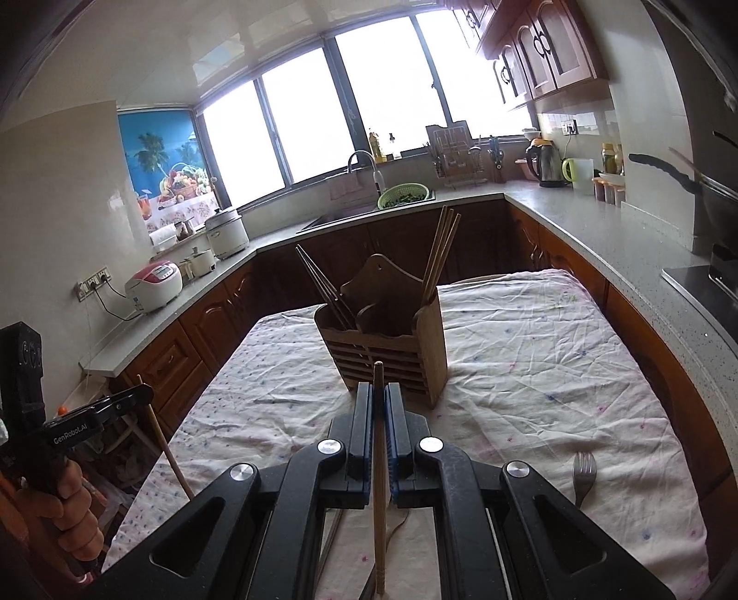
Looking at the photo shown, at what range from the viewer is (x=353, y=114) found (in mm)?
1717

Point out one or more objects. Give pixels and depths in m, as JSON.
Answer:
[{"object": "fork", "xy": [583, 471], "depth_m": 0.196}]

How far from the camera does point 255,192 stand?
2.169 m

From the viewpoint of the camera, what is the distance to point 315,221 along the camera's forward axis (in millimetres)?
1804

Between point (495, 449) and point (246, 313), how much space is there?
1493 millimetres

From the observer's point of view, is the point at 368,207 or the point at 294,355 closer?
the point at 294,355

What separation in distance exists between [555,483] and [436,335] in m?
0.224

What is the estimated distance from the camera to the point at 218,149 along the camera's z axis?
197.1cm

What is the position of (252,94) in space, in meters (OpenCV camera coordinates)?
(-1.035, -1.870, 1.674)

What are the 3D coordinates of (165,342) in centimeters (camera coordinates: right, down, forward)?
(-87.4, 10.6, 95.0)

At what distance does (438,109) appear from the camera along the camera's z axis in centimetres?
160.5

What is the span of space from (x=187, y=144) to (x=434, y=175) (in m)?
2.081

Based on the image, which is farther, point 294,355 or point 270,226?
point 270,226

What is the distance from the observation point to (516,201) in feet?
3.304

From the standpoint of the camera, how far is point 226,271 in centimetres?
134.9

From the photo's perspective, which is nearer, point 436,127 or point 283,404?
point 283,404

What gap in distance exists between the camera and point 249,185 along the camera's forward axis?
2.144m

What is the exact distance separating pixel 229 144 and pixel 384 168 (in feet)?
4.847
